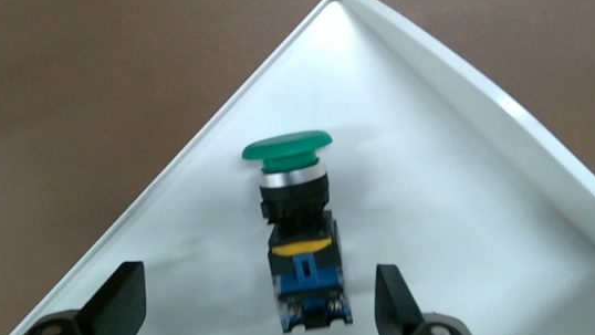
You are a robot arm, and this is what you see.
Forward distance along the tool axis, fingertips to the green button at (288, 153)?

It's 0.7 inches.

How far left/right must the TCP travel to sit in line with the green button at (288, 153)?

0.4 inches right, roughly.

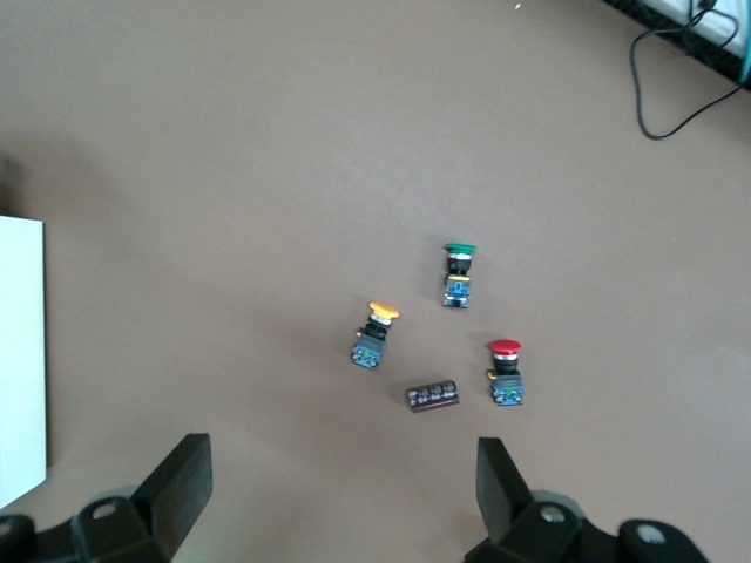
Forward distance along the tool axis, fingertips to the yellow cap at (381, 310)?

It's 15.7 inches.

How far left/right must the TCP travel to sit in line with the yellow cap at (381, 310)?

0.7 inches right, roughly.

